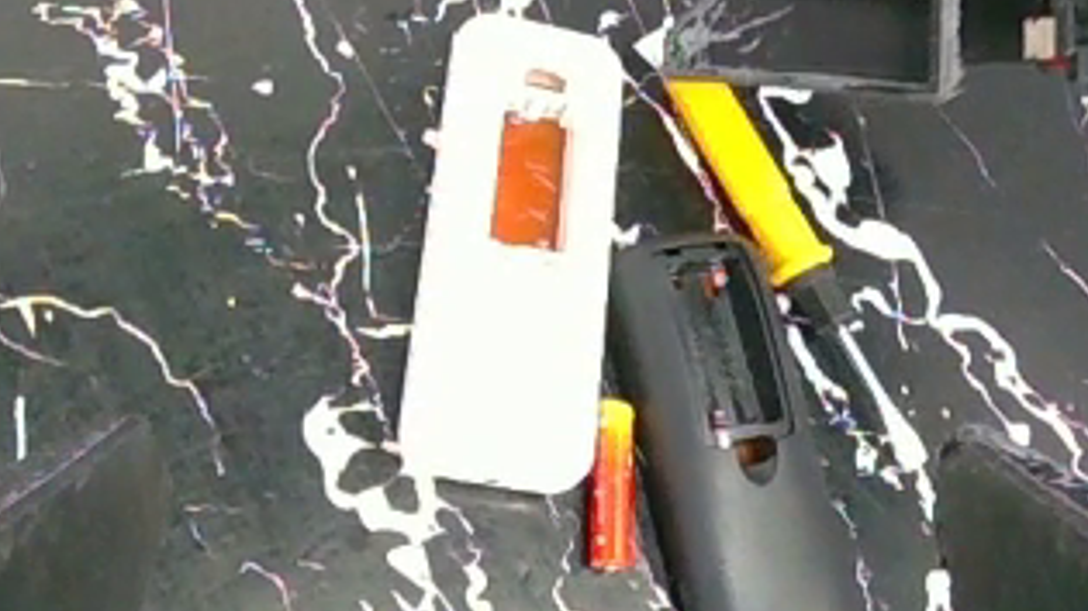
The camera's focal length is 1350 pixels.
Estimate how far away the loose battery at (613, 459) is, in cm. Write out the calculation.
Physical span: about 4.4 cm
Edge pixels: (613, 398), (613, 571)
Span in the image = 571 - 398 = 173 px
Distance = focal length * physical span / span in the image = 1350 * 4.4 / 173 = 34.3 cm
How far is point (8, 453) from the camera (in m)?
0.31
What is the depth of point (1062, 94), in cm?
45.6
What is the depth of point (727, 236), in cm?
37.4
